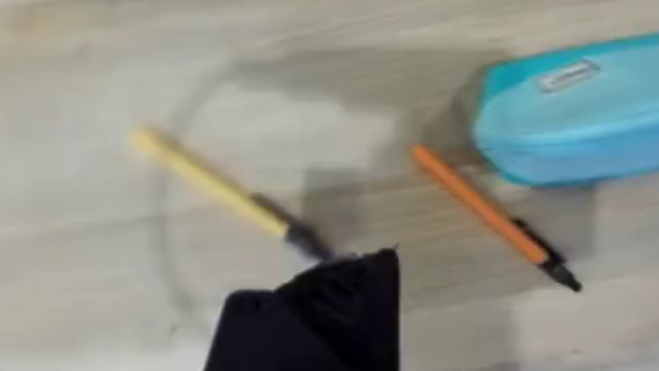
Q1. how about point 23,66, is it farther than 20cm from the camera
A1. Yes

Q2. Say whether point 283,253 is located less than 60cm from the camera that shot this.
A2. Yes

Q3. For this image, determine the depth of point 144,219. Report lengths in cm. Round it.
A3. 42cm, roughly.

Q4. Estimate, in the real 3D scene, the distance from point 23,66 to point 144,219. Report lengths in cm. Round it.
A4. About 12cm, straight-line.

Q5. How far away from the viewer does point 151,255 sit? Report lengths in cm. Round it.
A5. About 42cm from the camera.

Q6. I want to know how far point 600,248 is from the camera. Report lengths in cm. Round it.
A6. I'd estimate 41cm.

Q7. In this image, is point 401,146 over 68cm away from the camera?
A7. No

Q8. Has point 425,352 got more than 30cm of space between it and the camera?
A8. Yes

